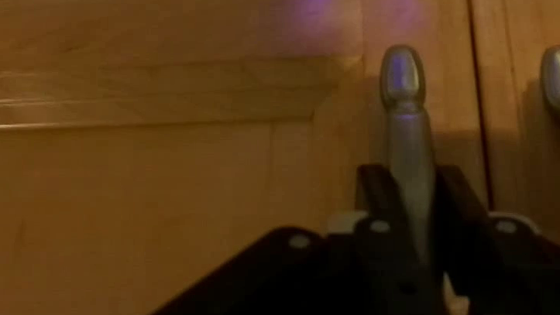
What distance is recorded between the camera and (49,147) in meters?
0.22

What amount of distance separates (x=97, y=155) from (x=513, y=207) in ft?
0.49

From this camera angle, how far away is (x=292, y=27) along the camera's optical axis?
0.21 meters

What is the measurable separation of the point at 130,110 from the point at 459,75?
0.399 feet

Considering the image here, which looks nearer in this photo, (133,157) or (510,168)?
(510,168)

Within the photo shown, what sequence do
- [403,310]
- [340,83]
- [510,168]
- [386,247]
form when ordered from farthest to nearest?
[340,83]
[510,168]
[386,247]
[403,310]

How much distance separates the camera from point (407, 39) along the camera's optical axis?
8.04 inches

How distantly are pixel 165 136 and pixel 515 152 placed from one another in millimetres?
125

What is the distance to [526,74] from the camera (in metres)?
0.19

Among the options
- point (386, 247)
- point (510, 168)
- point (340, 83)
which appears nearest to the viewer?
point (386, 247)

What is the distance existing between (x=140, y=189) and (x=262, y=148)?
0.05 m

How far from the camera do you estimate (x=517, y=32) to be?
0.644 feet

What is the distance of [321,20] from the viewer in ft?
0.69

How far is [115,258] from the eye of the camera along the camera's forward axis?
0.20 metres

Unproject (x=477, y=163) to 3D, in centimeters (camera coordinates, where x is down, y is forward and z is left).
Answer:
(0.2, 18.3, -6.5)

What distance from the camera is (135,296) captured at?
0.641ft

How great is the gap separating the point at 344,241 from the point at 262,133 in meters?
0.09

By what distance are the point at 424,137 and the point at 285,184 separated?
54 millimetres

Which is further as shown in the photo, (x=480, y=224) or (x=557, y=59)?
(x=557, y=59)

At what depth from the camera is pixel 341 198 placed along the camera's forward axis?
0.623ft

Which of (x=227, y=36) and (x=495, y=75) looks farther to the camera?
(x=227, y=36)

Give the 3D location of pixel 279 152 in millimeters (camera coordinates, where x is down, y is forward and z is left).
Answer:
(-2, 205, 0)

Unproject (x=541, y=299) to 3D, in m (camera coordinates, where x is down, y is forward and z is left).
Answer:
(0.024, 0.093, -0.044)
